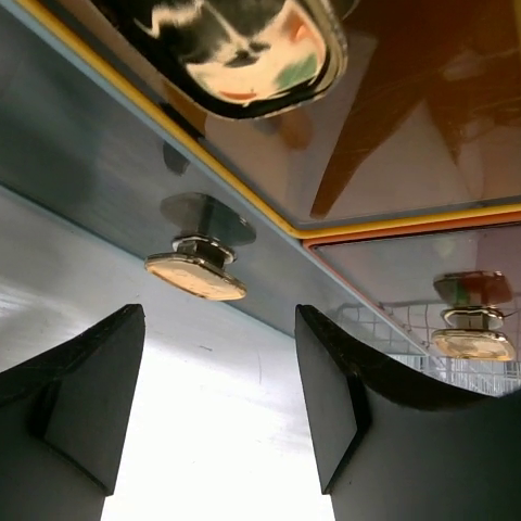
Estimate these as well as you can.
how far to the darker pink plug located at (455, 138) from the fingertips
I can't see the darker pink plug here.
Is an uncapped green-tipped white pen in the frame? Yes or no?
No
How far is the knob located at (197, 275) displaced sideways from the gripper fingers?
0.007 m left
